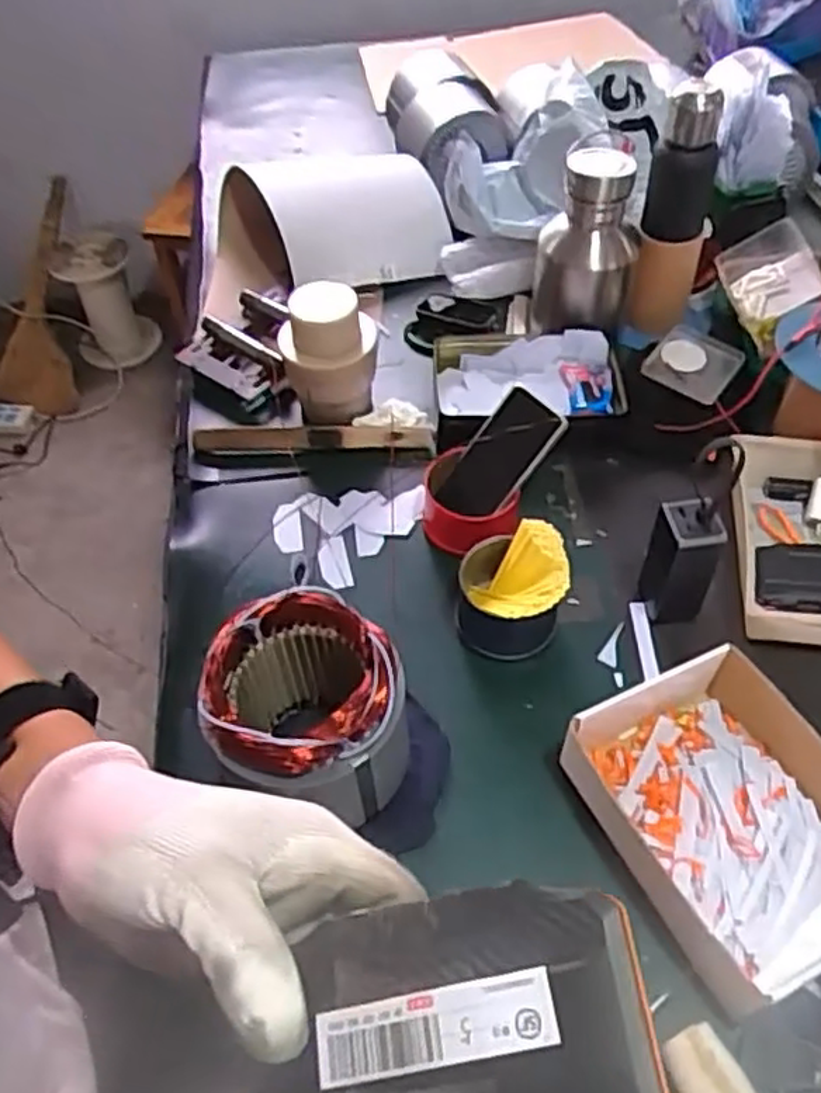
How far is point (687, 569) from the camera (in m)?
0.80
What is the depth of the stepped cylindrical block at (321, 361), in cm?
99.8
